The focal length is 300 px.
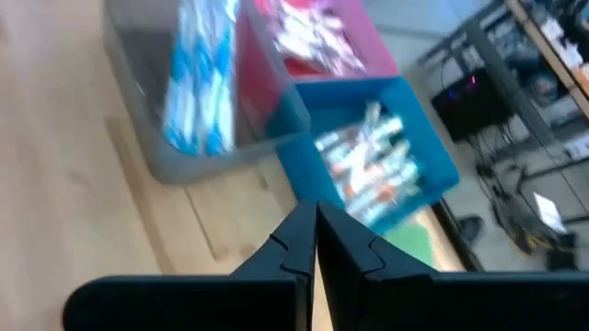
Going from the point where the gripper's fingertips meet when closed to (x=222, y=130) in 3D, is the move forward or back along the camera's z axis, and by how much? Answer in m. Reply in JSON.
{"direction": "forward", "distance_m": 0.162}

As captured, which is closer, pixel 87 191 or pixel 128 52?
pixel 87 191

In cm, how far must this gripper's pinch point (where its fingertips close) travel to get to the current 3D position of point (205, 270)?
18.7

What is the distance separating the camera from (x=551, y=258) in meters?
2.589

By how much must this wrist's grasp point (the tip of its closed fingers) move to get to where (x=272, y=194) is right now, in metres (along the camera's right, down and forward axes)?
(-0.033, 0.015, 0.219)

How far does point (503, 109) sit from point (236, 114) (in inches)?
103.62

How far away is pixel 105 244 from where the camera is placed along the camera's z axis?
0.226 meters

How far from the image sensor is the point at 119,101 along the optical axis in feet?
0.908

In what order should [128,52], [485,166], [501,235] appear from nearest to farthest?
1. [128,52]
2. [501,235]
3. [485,166]

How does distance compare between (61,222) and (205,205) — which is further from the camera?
(205,205)

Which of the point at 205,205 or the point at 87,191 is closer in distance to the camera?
the point at 87,191

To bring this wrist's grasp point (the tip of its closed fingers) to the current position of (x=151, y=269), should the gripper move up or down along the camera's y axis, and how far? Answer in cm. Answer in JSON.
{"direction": "down", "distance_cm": 6.6}

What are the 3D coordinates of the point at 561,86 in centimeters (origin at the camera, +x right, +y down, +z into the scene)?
(205.6, -58.6, 227.6)

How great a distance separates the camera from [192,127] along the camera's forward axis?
0.842 feet

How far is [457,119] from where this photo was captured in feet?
8.409

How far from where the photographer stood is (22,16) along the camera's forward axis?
0.857 feet

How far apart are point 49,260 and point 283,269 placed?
0.224 metres

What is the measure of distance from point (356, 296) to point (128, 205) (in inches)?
9.33

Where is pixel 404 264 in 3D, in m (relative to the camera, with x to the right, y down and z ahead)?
(0.023, 0.020, 0.061)

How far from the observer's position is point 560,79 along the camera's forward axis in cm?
216.7

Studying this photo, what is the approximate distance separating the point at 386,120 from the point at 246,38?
242mm

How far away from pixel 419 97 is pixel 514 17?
2.952ft

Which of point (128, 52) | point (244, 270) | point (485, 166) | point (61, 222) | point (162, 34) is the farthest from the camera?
point (485, 166)

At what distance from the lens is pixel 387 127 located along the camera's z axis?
434 millimetres

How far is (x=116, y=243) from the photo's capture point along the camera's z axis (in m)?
0.230

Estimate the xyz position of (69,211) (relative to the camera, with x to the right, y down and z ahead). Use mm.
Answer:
(-167, 36, 222)

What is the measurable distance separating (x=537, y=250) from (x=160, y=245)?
10.729 feet
